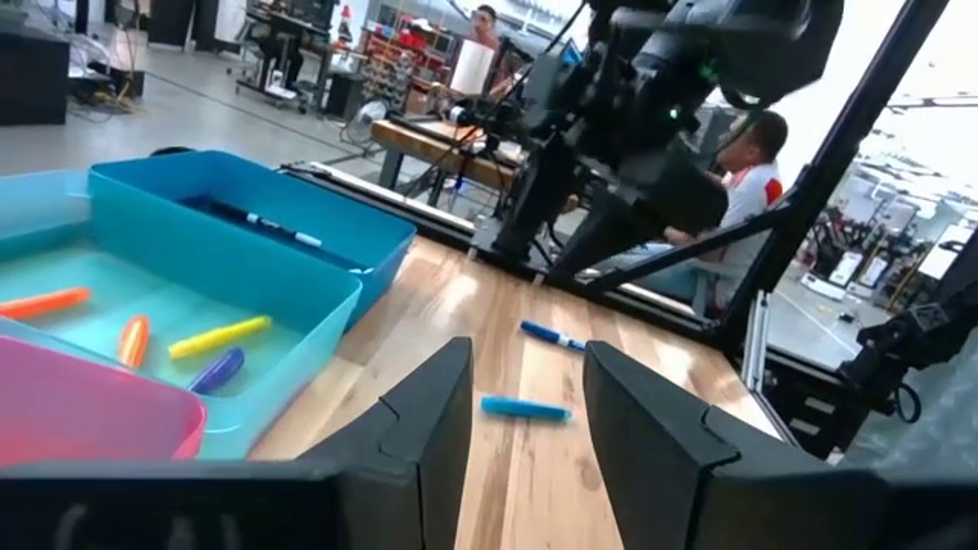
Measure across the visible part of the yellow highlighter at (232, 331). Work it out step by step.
Physical size ≈ 8.0 cm
Edge pixels: (169, 353), (271, 319)
Apparent size = sqrt((271 - 169)^2 + (353 - 319)^2) = 108 px
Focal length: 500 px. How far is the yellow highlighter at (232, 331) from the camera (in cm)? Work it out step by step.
Distance = focal length * physical size / apparent size = 500 * 8.0 / 108 = 37.0 cm
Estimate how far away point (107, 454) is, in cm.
24.5
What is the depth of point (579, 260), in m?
0.340
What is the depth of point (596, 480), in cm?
38.7
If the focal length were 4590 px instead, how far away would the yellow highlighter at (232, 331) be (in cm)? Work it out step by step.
Distance = focal length * physical size / apparent size = 4590 * 8.0 / 108 = 340.0 cm
